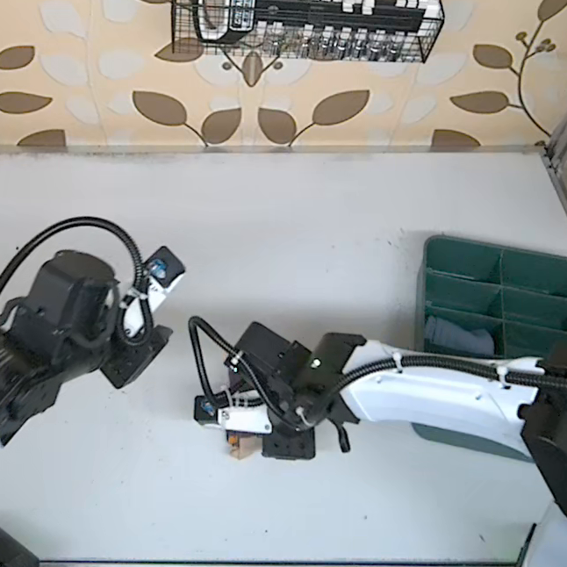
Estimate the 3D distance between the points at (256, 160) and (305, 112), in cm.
12.6
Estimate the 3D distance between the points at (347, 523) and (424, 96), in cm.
73.1
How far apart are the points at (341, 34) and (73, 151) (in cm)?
58.3
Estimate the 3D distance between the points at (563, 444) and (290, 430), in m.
0.336
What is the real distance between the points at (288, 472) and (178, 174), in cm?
60.1
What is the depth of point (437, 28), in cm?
85.0
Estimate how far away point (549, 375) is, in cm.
49.5
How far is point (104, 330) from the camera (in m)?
0.623
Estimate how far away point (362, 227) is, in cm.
110.9
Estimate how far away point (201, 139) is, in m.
1.248
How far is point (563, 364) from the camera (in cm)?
48.7
